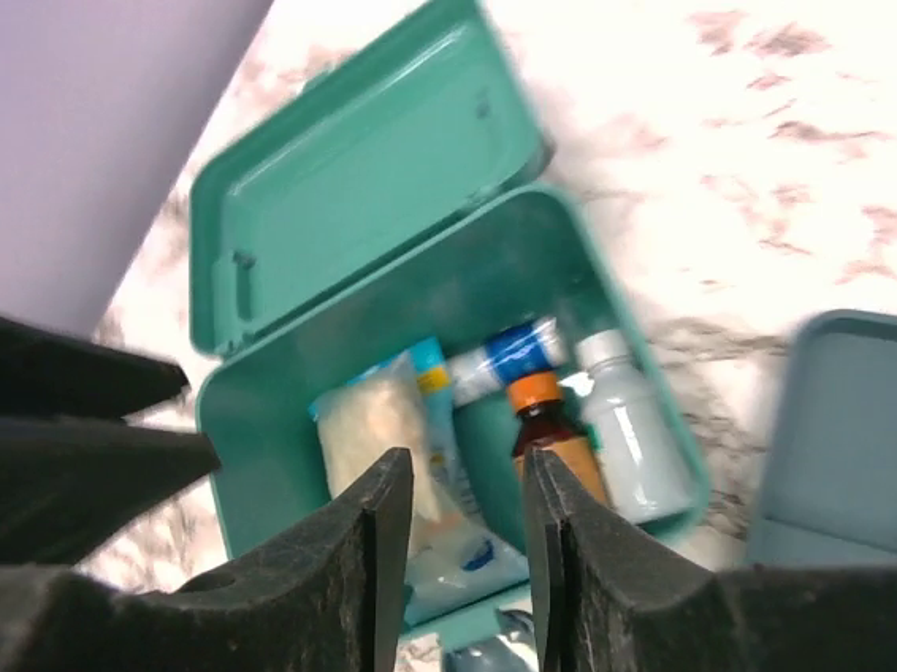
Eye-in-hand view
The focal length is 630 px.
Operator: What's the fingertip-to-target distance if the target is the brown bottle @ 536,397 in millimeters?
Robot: approximately 191 millimeters
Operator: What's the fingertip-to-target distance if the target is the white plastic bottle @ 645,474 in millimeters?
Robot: approximately 175 millimeters
